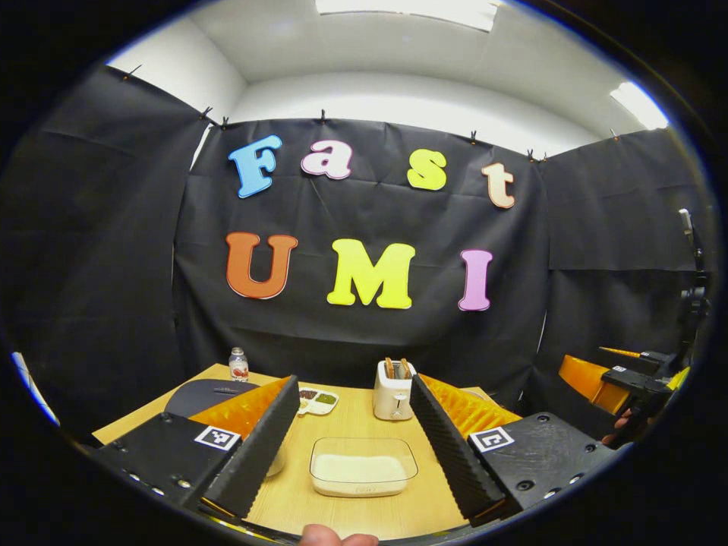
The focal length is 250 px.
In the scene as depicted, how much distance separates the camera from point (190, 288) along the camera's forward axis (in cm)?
84.8

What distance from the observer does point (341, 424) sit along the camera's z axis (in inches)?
22.07

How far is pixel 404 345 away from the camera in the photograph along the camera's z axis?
0.94 m

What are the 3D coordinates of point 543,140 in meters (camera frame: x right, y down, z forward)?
(1.138, -0.958, 0.988)

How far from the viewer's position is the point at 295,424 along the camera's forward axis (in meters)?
0.53

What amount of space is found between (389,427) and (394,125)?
53.78 inches

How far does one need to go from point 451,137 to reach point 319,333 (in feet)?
3.93

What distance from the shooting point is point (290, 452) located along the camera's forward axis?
15.70 inches

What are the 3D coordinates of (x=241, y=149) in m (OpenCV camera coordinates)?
(-0.577, -0.661, 0.901)

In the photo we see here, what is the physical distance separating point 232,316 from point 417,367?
814 millimetres

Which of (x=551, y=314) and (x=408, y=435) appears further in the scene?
(x=551, y=314)

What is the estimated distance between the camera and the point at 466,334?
93.4 cm

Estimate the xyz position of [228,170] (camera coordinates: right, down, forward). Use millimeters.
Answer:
(-629, -544, 908)

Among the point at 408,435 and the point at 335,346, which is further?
the point at 335,346

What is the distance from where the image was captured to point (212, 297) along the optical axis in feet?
2.84

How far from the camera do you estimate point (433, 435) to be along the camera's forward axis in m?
0.09

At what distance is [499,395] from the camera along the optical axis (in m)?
0.87

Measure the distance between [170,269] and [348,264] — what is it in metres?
0.79

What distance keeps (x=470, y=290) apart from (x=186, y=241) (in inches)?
49.13

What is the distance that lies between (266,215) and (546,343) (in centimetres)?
136.8
